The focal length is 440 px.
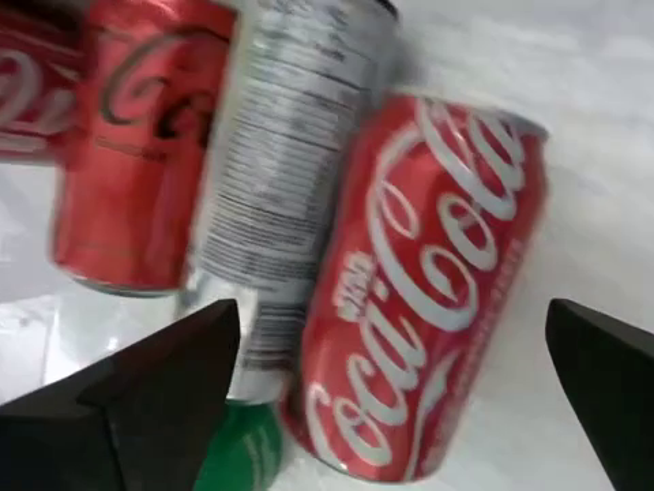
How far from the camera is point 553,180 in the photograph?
163mm

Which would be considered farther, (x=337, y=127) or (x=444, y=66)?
(x=444, y=66)

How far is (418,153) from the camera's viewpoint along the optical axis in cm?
11.7

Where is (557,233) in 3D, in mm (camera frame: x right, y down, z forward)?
(88, -4, 164)

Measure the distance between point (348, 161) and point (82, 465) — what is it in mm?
123

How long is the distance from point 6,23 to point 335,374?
177 millimetres

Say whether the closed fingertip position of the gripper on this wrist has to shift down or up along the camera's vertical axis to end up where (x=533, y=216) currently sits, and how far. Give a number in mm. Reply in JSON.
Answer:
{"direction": "up", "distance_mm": 27}

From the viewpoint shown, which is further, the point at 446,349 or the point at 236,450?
the point at 236,450

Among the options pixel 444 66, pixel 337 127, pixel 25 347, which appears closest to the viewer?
pixel 337 127

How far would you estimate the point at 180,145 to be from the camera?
0.566ft

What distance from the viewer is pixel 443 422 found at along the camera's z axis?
13.4 centimetres

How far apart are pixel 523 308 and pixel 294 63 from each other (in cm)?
12.5

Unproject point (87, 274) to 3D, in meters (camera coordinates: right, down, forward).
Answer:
(-0.093, 0.012, 0.180)

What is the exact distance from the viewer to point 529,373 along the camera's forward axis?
0.17m

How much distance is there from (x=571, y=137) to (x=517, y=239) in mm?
64

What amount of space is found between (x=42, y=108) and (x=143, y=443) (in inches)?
6.83

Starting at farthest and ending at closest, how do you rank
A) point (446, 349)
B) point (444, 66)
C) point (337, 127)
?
point (444, 66) → point (337, 127) → point (446, 349)

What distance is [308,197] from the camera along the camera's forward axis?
156 mm

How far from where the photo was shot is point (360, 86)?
0.15 meters

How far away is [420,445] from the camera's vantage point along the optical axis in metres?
0.13

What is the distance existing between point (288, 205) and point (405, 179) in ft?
0.16

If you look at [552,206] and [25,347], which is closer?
[552,206]

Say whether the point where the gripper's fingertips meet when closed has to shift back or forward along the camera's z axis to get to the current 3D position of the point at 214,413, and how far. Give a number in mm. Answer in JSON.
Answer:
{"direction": "back", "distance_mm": 19}

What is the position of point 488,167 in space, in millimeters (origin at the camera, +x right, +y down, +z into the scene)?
(42, -20, 113)

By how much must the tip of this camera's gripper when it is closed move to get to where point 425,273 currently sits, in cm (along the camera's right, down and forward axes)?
(0.9, -1.1, 1.2)

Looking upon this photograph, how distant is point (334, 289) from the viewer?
0.436 ft

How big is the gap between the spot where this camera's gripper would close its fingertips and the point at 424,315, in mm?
17
